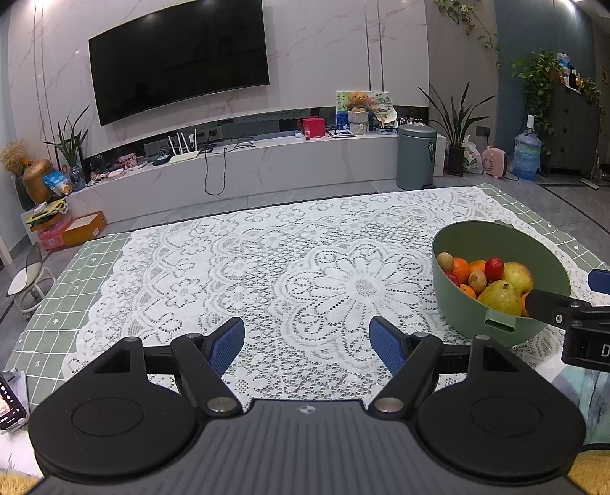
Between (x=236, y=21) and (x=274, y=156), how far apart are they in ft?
3.163

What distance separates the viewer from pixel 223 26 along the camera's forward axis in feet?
4.264

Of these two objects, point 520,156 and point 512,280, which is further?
point 520,156

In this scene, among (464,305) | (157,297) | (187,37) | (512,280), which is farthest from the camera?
(187,37)

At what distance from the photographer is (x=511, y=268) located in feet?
1.009

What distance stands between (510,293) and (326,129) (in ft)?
6.200

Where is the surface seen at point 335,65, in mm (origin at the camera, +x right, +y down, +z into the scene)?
(199, -1294, 1636)

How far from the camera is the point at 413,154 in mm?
1587

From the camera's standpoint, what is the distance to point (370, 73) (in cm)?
169.2

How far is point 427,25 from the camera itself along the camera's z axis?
148.7 centimetres

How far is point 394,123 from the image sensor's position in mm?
1812

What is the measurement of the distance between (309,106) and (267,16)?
0.738 m

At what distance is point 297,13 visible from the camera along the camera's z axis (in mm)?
1380

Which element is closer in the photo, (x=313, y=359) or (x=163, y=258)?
(x=313, y=359)

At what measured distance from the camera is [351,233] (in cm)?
51.8

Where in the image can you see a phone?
(10, 404)

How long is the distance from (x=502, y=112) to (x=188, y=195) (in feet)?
8.971

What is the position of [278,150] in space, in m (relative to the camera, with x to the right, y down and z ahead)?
(-0.172, -0.643, 1.674)

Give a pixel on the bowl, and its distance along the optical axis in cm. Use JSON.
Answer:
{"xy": [496, 240], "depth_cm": 36.1}
